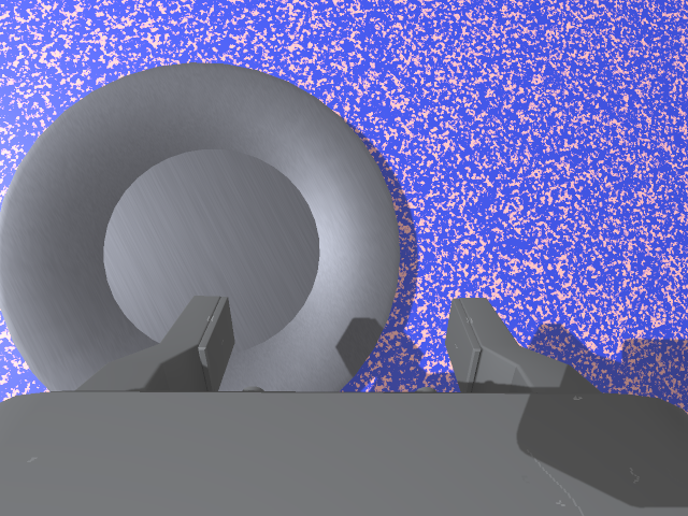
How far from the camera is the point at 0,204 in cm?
19.8

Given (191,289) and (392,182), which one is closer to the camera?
(191,289)

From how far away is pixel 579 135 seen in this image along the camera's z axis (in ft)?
0.833

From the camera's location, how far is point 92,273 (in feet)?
0.642

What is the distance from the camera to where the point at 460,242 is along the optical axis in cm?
23.4

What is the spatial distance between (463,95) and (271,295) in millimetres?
163

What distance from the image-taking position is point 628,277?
0.815 ft

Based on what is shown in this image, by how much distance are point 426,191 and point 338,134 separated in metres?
0.060

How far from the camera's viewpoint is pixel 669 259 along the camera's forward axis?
25.4 centimetres

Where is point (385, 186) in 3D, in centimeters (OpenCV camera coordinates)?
(2.2, -3.7, 21.3)

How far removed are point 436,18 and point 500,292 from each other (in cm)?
16.8

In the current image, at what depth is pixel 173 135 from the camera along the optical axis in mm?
207

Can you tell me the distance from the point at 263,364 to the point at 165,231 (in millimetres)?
83

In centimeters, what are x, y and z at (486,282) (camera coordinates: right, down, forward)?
(8.1, 1.4, 23.3)

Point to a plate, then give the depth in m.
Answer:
(199,221), 0.208 m

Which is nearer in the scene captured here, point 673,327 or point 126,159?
point 126,159

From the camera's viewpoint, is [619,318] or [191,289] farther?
[619,318]

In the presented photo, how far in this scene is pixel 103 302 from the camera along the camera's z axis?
19.5cm
